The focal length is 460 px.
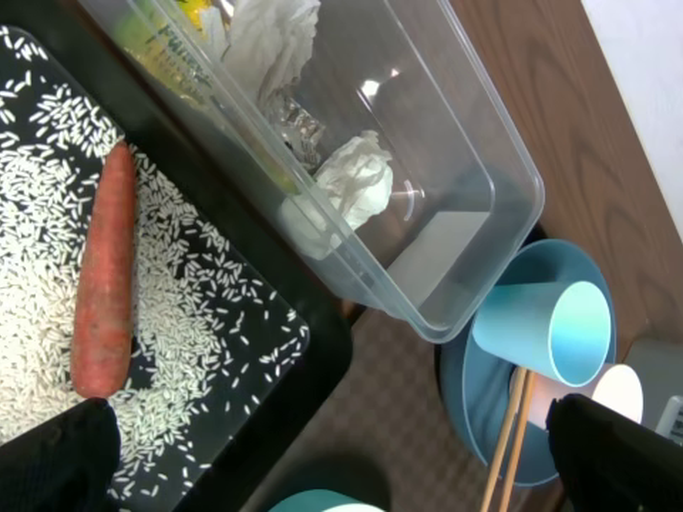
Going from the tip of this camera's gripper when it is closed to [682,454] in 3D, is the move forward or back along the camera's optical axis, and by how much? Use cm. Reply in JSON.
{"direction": "back", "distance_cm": 2.6}

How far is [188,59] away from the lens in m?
0.19

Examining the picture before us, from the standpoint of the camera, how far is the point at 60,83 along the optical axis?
0.762ft

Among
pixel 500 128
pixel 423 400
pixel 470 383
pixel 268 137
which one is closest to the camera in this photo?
pixel 268 137

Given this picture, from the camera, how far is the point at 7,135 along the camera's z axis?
8.72 inches

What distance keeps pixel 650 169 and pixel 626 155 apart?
5.8cm

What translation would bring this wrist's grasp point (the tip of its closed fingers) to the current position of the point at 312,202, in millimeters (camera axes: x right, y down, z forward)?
(-11, -59, 123)

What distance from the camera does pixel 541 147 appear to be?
0.45m

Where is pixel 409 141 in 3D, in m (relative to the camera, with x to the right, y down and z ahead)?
(0.048, -0.082, 0.332)

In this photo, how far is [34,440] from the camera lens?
0.238ft

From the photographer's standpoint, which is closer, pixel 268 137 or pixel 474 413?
pixel 268 137

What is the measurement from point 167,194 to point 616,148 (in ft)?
1.61

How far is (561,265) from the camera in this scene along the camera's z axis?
0.41 meters

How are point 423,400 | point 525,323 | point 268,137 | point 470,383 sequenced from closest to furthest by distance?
1. point 268,137
2. point 525,323
3. point 423,400
4. point 470,383

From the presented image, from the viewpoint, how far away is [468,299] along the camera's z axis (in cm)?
26.9

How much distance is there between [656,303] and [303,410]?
1.691ft

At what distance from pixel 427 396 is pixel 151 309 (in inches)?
8.97

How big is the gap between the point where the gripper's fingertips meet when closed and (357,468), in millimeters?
276

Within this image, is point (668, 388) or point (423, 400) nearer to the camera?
point (423, 400)

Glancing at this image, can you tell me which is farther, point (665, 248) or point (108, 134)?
point (665, 248)

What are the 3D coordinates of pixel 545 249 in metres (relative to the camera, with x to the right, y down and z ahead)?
(0.172, -0.005, 0.394)

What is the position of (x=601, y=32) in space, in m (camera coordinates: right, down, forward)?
(0.275, -0.238, 0.492)

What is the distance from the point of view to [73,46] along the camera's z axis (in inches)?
9.15

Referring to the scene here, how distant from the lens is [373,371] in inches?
13.63

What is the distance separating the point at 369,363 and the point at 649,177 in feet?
1.48

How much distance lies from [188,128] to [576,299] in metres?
0.30

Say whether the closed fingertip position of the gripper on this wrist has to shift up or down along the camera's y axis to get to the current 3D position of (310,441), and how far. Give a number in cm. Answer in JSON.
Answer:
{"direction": "down", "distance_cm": 9.5}
